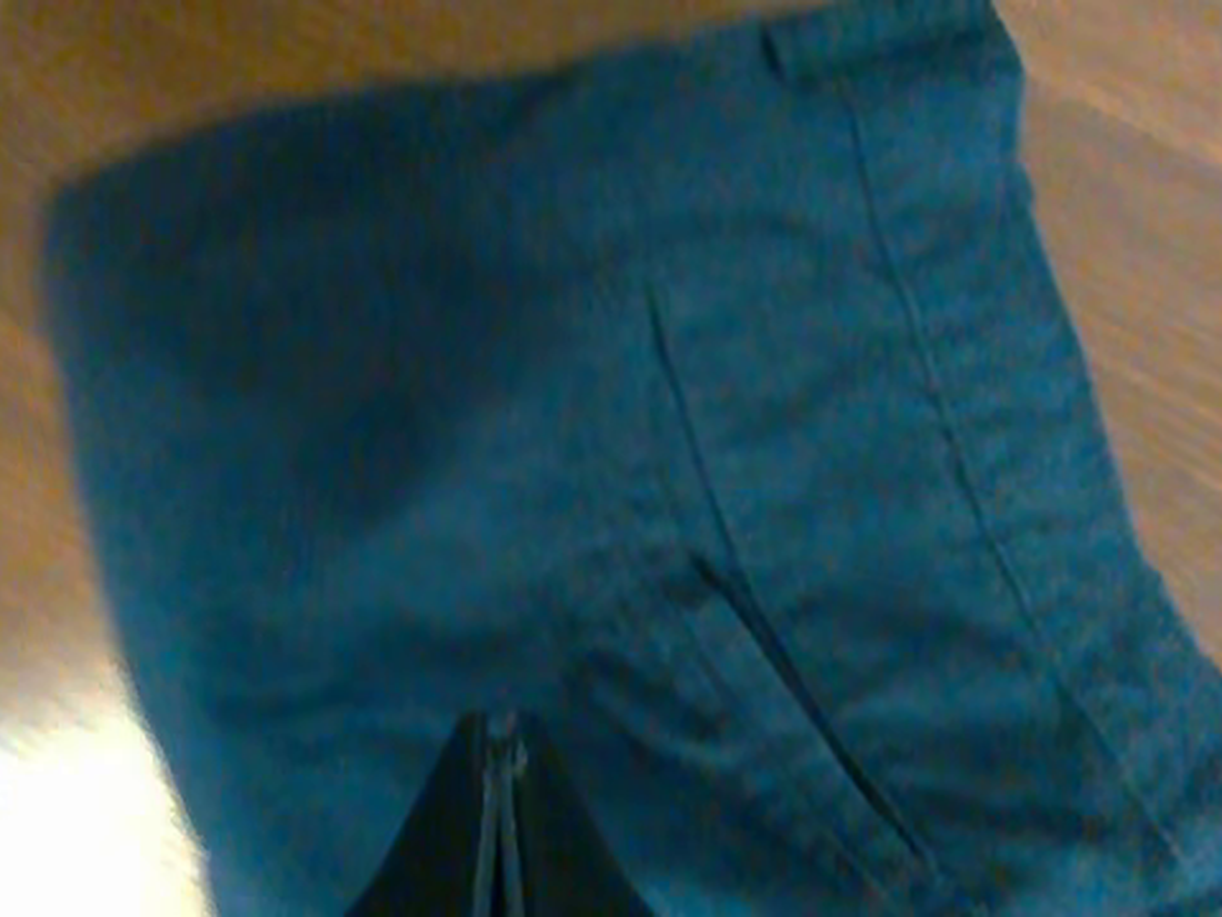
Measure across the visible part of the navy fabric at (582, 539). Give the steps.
True size ≈ 37.8 cm
Edge pixels: (118, 625), (1104, 444)
Size in the image = sqrt((1104 - 118)^2 + (625 - 444)^2) = 1002 px
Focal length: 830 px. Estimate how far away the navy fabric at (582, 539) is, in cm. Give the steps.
Distance = focal length * true size / size in the image = 830 * 37.8 / 1002 = 31.3 cm
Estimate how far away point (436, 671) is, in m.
0.309
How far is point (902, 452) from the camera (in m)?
0.295
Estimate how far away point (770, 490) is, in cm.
30.0
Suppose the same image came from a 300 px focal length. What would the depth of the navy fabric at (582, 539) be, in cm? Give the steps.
Distance = focal length * true size / size in the image = 300 * 37.8 / 1002 = 11.3 cm
